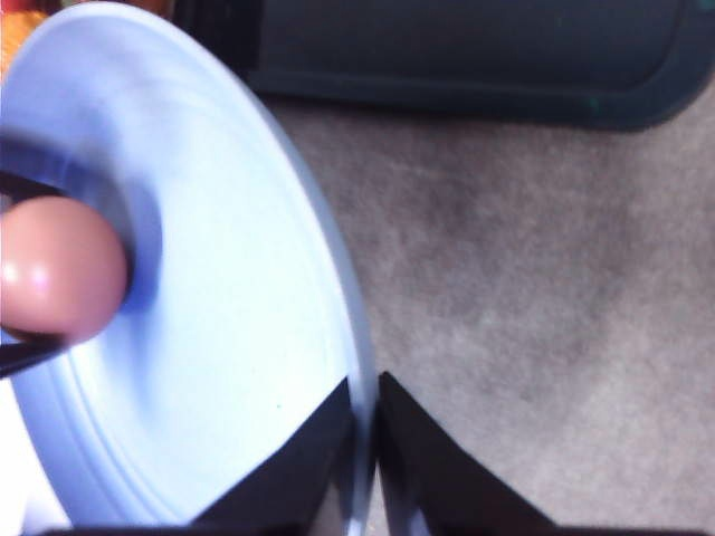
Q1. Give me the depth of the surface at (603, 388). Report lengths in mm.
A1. Its depth is about 171 millimeters.

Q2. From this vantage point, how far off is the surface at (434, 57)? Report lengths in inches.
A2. About 8.0 inches.

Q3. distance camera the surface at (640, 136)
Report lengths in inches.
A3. Close to 6.6 inches.

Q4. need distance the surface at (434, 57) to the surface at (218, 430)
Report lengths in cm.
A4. Roughly 16.3 centimeters.

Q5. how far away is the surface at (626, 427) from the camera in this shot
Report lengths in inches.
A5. About 6.6 inches from the camera.

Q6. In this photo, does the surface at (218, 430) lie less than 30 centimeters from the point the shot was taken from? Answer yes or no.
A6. yes

